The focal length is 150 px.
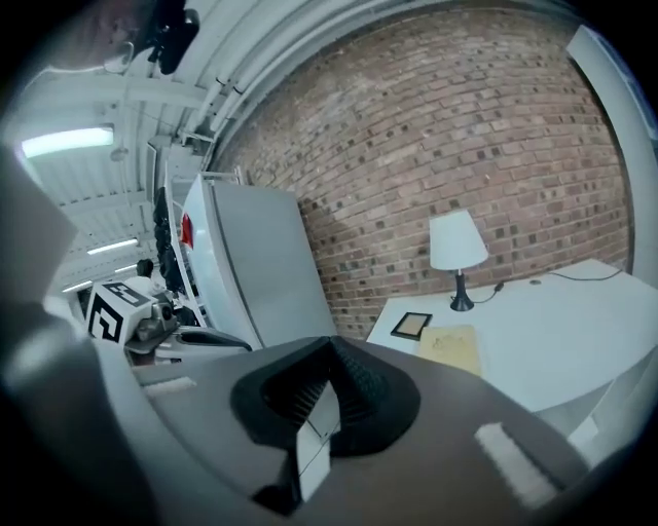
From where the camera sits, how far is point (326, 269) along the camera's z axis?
3.286 feet

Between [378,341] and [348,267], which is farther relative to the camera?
[348,267]

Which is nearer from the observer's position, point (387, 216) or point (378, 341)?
point (378, 341)

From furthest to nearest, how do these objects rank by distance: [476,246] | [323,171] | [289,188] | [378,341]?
[289,188] → [323,171] → [378,341] → [476,246]

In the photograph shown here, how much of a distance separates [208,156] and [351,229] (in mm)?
1919

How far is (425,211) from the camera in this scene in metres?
0.630

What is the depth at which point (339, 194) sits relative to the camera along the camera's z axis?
2.710 ft

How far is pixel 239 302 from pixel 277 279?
20.4cm

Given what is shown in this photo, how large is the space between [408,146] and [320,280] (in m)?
0.927

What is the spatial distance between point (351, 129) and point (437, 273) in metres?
0.867

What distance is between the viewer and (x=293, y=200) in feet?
2.889

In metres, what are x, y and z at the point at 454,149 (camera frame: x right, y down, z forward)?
(0.538, -0.490, 0.482)

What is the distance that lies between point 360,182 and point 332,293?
69.6 cm

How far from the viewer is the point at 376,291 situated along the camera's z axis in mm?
854

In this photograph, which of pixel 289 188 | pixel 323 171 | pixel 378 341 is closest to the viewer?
pixel 378 341

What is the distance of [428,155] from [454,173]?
0.464 feet

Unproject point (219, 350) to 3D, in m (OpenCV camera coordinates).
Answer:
(-0.112, 0.089, 0.124)

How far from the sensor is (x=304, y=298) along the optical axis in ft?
2.694

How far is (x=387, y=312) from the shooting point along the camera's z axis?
0.687 meters

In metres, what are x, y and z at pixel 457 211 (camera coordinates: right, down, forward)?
(0.549, -0.223, 0.556)

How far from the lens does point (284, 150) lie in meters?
0.941

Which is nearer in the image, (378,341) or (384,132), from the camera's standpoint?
(378,341)

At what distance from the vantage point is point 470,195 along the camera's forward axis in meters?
0.508
